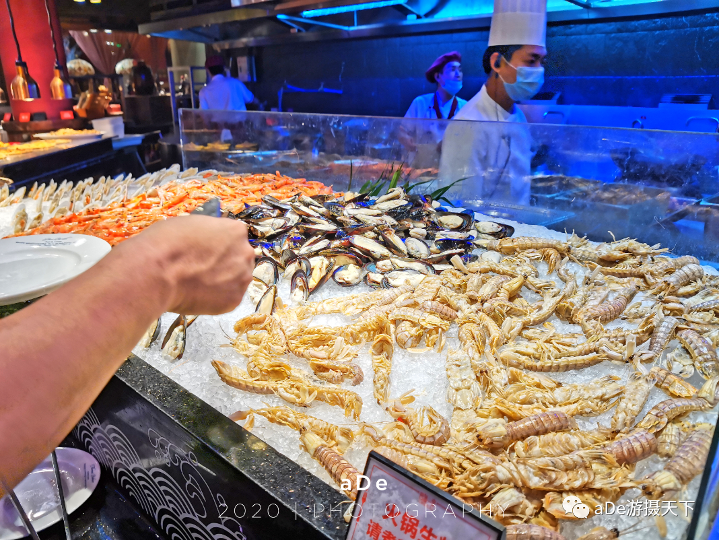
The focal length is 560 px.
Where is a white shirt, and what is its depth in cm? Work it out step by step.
Position in the image: (488, 152)
Opposite edges: (475, 96), (498, 200)
Apparent size = √((498 − 475)² + (200 − 96)²) = 107 px
Actual size ≈ 48.0 cm
Depth = focal length × actual size / apparent size = 560 × 48.0 / 107 = 251.2 cm
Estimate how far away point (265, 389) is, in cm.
140.0
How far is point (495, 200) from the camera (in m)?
2.594
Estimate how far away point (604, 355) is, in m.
1.441
